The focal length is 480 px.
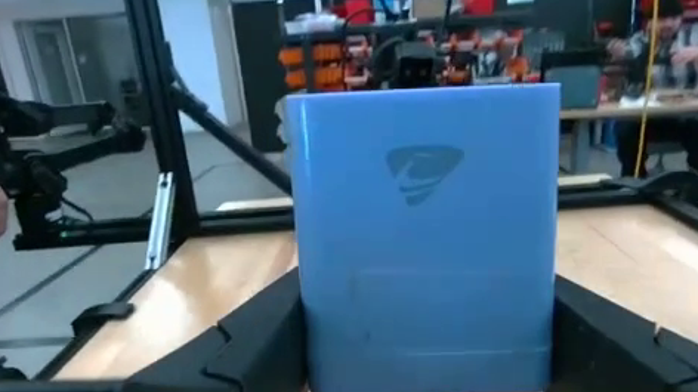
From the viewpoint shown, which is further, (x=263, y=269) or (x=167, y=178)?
(x=167, y=178)

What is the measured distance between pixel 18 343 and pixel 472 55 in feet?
7.935

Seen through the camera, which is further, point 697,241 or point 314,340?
point 697,241

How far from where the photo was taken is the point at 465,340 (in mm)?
84

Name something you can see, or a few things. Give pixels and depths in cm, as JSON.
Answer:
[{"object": "light blue block", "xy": [429, 237], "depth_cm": 8.1}]

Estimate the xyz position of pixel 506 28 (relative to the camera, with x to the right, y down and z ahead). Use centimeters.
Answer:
(71.0, -75.2, 213.5)

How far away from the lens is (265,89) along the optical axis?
11.993 feet

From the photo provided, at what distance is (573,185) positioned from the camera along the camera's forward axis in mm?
766

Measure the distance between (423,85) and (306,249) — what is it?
52.8cm

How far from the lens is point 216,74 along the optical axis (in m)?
4.721

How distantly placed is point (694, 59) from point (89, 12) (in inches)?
190.70

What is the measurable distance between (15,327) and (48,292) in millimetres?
366

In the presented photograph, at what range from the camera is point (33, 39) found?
4.628 metres

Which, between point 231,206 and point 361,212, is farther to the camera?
point 231,206

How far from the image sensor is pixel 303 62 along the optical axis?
2.507 m

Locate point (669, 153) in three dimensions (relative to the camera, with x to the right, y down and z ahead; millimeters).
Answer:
(1759, -236, 2540)

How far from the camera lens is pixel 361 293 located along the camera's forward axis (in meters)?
0.084

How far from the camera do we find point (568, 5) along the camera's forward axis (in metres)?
3.547
